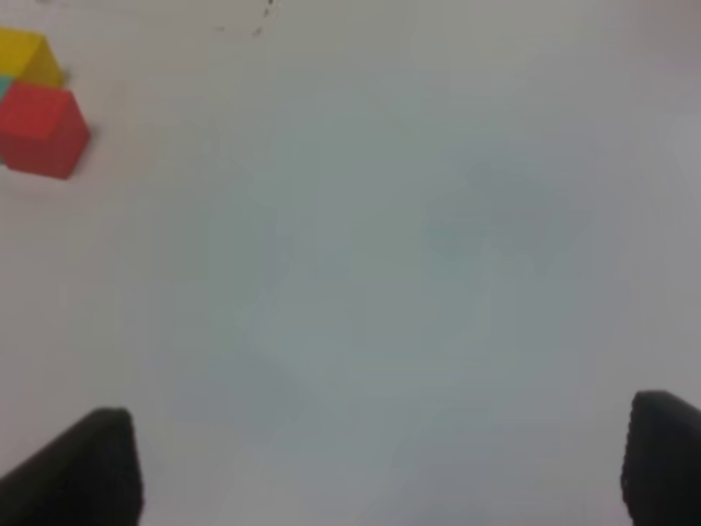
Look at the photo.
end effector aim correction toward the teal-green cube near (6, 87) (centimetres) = 17.1 left and 2.5 up
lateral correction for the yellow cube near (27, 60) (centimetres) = 16.5 left
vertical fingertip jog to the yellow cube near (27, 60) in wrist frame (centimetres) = 3.6 up
